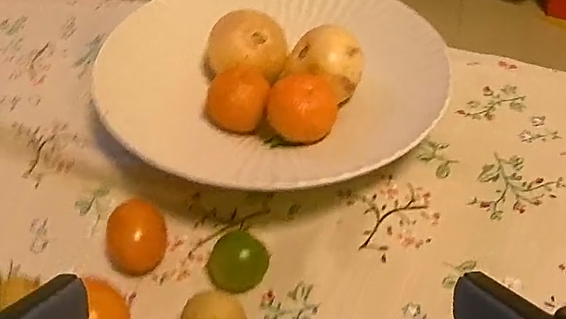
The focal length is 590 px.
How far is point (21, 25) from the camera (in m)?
0.454
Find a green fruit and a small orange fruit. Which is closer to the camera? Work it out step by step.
Green fruit: at (237, 264), depth ≈ 26.2 cm
Small orange fruit: at (299, 108), depth ≈ 30.7 cm
Compare the depths: 26.2 < 30.7
Answer: green fruit
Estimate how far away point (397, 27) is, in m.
0.371
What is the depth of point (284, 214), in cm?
29.6
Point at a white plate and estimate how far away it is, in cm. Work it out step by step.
Position in the image: (150, 83)
Endpoints: (93, 81), (450, 81)
Apparent size = 450 - 93 = 357 px
Physical size ≈ 20.3 cm
Distance = focal length × physical size / apparent size = 590 × 20.3 / 357 = 33.5 cm
